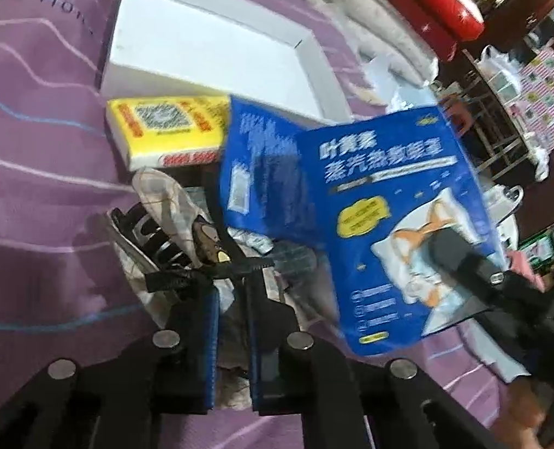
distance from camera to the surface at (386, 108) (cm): 48.8
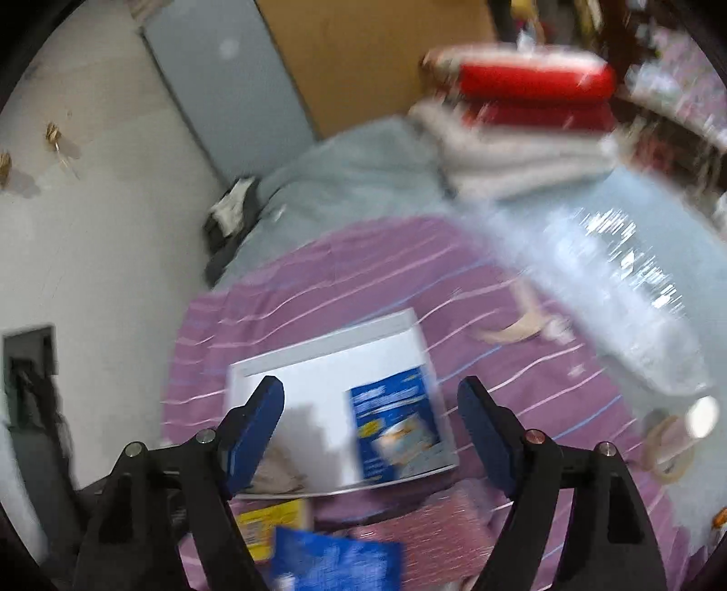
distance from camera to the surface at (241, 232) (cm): 74.9
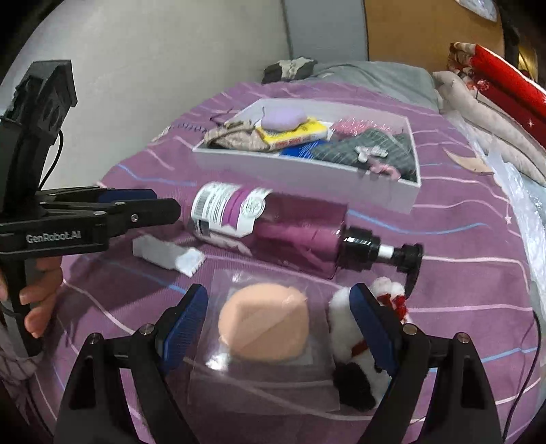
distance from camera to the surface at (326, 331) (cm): 10.9
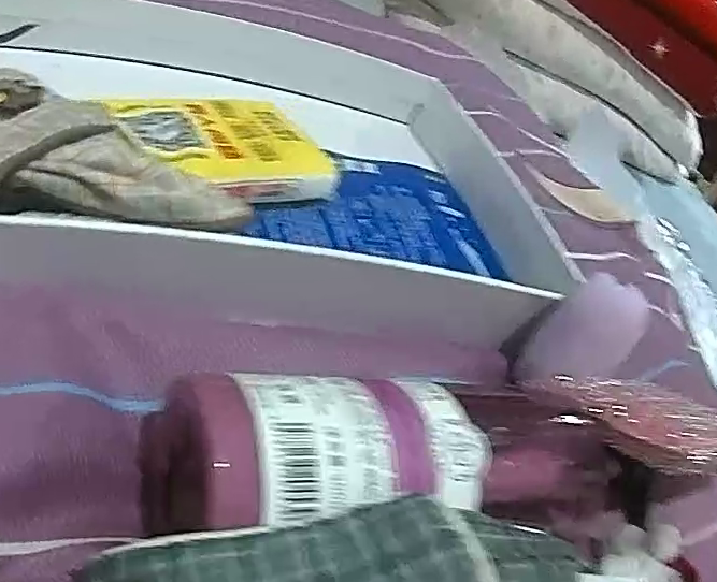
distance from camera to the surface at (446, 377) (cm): 23.6
